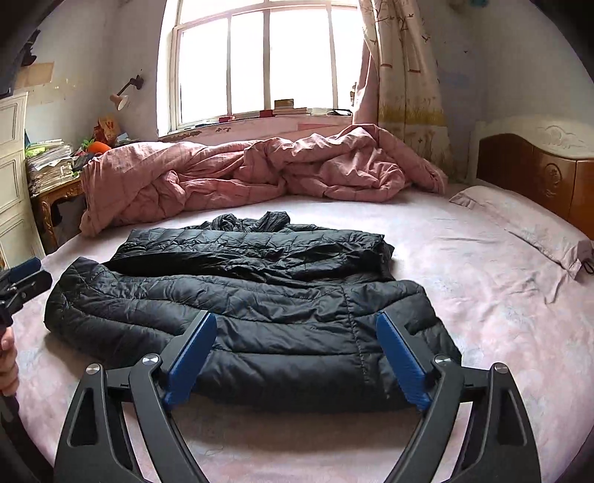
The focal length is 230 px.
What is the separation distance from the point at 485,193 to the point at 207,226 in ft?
3.174

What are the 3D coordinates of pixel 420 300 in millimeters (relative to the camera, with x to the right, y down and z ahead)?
(124, 50, 201)

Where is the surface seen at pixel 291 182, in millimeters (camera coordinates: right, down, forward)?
(-19, -245, 808)

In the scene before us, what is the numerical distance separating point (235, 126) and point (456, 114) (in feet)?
4.783

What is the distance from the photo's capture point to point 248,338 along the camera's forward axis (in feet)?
0.587

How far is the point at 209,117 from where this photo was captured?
1.371 metres

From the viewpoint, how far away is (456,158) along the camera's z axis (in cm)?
117.0

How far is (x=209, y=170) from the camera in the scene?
726 mm

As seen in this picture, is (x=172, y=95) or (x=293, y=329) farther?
(x=172, y=95)

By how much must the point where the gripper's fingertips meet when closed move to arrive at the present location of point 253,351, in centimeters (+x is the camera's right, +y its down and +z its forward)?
(-3.6, 4.5, 3.9)

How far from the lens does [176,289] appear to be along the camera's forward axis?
0.746 feet

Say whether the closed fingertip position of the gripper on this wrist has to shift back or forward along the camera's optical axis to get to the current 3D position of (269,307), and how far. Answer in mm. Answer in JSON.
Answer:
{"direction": "forward", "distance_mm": 93}

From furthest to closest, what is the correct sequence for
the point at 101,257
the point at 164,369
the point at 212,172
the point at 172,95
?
the point at 172,95, the point at 212,172, the point at 101,257, the point at 164,369

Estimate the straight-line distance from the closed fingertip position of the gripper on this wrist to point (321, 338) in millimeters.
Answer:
66

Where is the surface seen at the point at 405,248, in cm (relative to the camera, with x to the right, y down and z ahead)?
(22.8, -0.5, 43.9)

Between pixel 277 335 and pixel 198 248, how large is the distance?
0.826 ft

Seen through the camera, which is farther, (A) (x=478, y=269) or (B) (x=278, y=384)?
(A) (x=478, y=269)

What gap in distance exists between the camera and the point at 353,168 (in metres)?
0.745

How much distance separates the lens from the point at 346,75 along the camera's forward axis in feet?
3.782

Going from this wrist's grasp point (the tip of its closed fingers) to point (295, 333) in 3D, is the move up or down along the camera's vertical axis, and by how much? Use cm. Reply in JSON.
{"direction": "down", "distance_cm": 3.5}

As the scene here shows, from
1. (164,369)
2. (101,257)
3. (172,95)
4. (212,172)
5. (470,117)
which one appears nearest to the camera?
(164,369)

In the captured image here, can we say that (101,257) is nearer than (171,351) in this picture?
No

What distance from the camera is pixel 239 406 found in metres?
0.163

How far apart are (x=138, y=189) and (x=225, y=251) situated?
18.51 inches

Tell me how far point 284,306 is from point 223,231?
10.56 inches

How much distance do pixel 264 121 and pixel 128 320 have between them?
4.406 feet

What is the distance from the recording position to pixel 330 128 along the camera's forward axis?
120.6 centimetres
